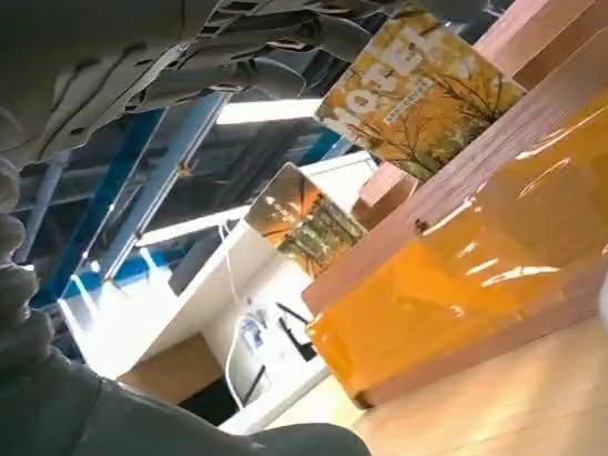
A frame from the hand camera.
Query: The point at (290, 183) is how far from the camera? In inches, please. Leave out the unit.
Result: 8.4
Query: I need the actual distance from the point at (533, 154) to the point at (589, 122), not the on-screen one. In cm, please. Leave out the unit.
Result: 1.8
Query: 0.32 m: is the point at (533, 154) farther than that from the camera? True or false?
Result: false
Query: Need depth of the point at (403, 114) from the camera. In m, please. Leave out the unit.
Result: 0.157
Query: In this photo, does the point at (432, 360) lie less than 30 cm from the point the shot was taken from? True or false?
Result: true
